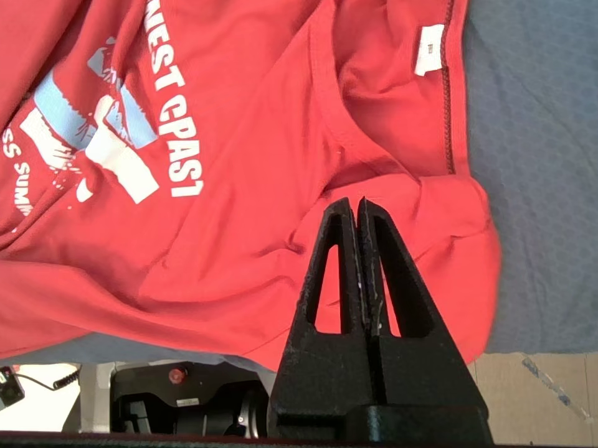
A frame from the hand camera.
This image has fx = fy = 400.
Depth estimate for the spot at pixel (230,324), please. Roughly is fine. ~28 cm.
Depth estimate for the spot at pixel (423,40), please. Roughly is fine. ~23 cm.
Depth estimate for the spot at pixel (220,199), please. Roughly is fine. ~26 cm.
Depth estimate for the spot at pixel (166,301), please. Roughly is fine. ~29 cm.
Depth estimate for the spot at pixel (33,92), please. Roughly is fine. ~29 cm.
